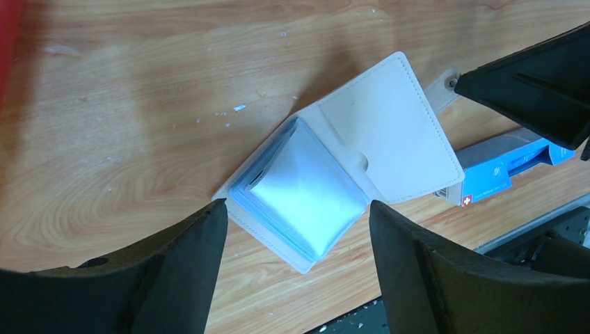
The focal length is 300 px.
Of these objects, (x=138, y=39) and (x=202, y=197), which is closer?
(x=138, y=39)

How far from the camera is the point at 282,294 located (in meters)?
0.252

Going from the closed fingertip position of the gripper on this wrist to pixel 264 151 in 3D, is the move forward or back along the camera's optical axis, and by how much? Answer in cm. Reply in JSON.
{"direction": "forward", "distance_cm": 5.2}

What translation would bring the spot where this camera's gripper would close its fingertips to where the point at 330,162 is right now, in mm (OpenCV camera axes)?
(22, -23, 59)

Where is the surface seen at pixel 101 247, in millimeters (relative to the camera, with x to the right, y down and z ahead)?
(-123, 48, 184)

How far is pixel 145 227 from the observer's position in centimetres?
19.1

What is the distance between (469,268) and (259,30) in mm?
169

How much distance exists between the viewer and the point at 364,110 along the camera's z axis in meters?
0.194

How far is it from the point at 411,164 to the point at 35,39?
0.220 metres

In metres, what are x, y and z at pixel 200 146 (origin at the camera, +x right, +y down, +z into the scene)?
(-0.063, -0.015, 0.190)

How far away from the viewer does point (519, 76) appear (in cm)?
18.0

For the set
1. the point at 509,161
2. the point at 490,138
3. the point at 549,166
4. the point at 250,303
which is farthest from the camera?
the point at 549,166

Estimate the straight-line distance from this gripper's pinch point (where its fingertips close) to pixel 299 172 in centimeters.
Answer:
4.8

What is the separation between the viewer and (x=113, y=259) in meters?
0.076

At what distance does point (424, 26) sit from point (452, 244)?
0.196 m

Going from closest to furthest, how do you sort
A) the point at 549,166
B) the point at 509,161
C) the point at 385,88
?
the point at 385,88, the point at 509,161, the point at 549,166

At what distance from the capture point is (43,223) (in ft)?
0.552

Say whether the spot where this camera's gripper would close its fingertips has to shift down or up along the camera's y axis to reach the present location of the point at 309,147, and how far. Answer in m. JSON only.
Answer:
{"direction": "up", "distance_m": 0.033}

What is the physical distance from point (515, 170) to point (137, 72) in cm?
33.4

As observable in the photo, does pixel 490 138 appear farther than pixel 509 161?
Yes

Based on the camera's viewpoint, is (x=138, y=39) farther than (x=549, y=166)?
No

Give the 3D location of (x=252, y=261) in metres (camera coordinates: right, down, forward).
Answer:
(-0.037, 0.070, 0.230)

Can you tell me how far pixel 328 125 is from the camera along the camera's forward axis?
203mm

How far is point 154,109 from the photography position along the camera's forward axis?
0.173 metres

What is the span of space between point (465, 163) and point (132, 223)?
0.845ft

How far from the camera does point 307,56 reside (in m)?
0.199

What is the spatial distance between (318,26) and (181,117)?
10.5 centimetres
